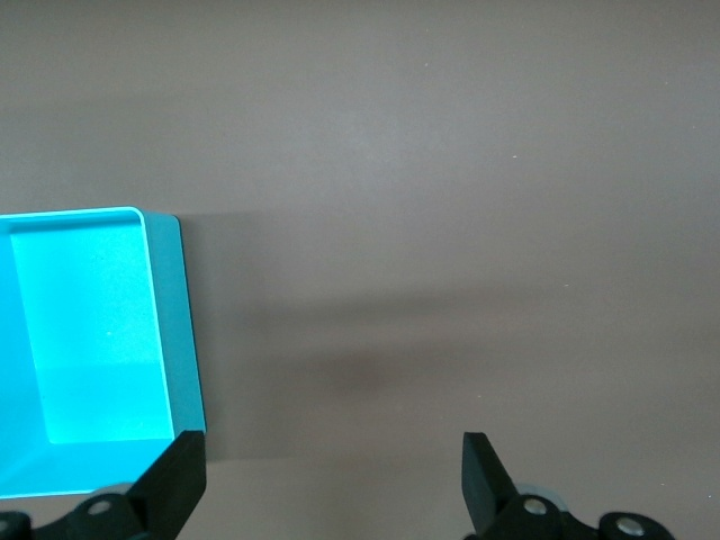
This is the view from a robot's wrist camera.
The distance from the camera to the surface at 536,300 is 553 mm.
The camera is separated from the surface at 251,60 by 518 mm.
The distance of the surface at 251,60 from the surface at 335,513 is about 606 mm.
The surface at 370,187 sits 537 mm from the camera.
